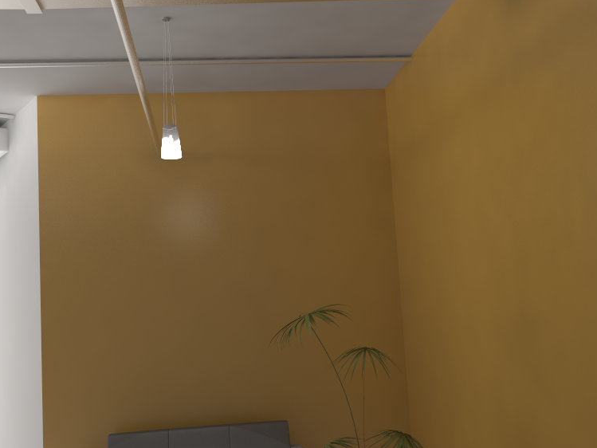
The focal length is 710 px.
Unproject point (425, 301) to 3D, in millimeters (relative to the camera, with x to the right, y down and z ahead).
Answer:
(1309, 803, 7318)

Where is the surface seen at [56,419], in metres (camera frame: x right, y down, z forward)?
(-2.60, 2.10, 7.56)

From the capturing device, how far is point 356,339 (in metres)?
8.09

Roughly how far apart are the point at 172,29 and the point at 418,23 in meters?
2.27

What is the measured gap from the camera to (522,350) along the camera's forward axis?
16.8ft

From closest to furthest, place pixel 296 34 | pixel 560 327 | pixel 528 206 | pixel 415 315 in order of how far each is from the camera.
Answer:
pixel 560 327, pixel 528 206, pixel 296 34, pixel 415 315

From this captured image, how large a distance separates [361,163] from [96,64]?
3.19 metres

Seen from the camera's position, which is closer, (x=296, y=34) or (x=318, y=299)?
(x=296, y=34)

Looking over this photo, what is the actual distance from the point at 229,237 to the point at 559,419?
172 inches

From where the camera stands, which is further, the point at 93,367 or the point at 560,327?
the point at 93,367

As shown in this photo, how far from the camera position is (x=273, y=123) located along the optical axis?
8278 millimetres

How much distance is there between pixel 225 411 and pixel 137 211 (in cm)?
244

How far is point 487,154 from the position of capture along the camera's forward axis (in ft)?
18.3

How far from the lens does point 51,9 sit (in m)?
5.81

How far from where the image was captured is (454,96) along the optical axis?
6240 mm

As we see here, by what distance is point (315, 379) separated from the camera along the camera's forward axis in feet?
26.1

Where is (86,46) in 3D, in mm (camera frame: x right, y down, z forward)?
(-1995, -1669, 6633)

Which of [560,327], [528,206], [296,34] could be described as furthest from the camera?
[296,34]

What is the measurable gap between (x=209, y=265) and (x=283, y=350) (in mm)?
1275

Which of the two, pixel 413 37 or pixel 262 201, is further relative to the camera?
pixel 262 201

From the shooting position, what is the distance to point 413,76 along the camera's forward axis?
7.39 metres

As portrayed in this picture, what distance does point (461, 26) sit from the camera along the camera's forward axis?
19.8ft

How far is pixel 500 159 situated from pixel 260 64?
10.1 feet
